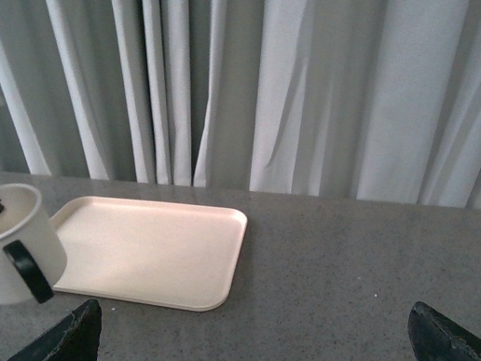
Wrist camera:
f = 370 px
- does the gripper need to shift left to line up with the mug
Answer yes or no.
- Yes.
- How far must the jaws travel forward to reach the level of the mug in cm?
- About 19.1 centimeters.
